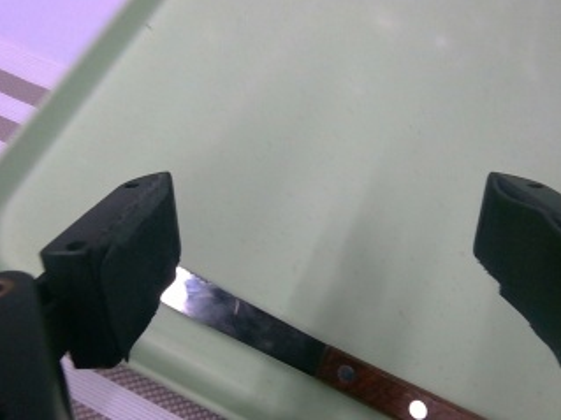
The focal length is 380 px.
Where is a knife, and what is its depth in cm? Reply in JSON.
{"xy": [194, 296], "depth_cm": 15.8}
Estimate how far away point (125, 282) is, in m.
0.075
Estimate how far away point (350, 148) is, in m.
0.184
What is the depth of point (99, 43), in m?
0.189
